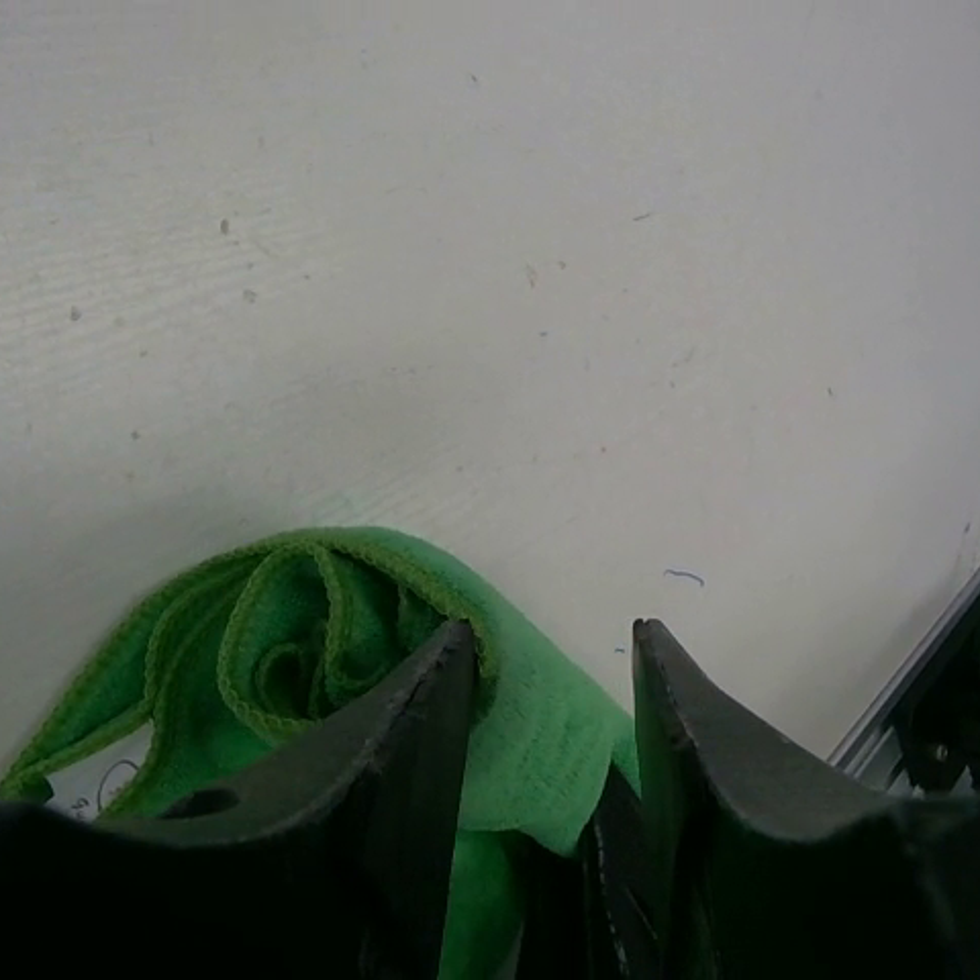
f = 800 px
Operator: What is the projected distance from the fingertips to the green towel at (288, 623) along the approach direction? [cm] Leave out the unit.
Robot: 2.6
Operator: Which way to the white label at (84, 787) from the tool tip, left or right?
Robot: left
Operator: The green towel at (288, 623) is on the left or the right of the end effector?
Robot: left
